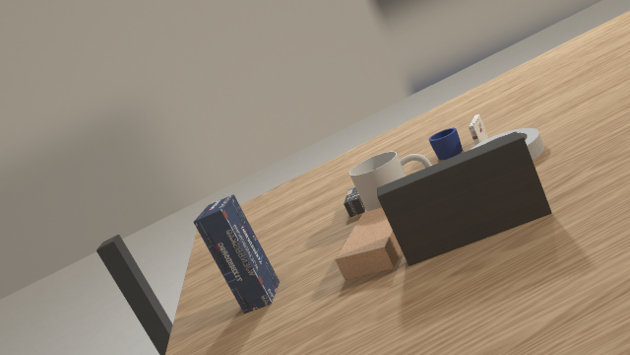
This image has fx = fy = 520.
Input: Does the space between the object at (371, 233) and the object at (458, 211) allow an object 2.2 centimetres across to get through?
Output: nope
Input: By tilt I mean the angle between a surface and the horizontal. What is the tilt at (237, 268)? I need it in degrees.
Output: 90
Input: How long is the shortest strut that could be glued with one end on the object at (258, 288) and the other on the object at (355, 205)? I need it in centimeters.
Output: 17.7
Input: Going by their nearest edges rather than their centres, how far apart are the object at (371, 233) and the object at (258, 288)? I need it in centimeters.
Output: 10.5
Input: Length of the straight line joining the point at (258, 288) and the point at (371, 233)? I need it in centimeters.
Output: 16.3
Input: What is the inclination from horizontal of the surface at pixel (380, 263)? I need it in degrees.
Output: 90
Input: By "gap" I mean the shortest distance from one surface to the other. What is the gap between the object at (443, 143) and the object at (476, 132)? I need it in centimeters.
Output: 3.0
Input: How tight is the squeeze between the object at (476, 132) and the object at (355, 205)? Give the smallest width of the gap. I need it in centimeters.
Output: 20.0
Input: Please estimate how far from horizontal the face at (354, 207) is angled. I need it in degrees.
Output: 90
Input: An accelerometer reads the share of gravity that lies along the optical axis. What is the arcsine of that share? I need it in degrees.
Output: 13
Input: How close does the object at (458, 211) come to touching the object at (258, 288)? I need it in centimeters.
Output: 18.8
